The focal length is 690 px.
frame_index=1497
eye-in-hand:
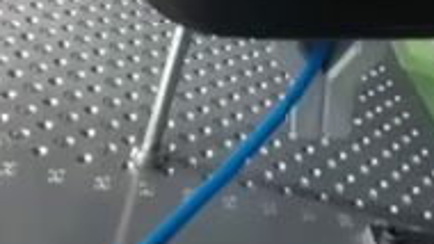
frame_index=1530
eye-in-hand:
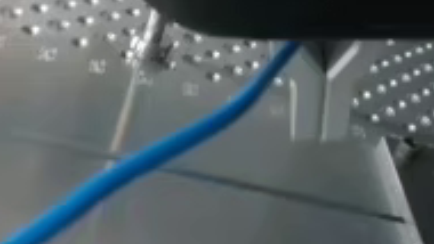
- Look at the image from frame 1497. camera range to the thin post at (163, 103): 0.321 metres
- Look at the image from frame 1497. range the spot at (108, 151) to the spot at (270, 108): 0.111 metres
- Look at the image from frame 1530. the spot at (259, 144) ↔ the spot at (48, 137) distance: 0.083 metres
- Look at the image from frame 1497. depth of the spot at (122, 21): 0.446 metres
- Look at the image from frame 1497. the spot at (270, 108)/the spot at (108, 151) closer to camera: the spot at (108, 151)
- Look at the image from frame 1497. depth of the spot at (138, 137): 0.351 metres
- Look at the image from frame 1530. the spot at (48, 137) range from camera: 0.246 metres
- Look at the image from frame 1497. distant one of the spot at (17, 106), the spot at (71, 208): the spot at (17, 106)
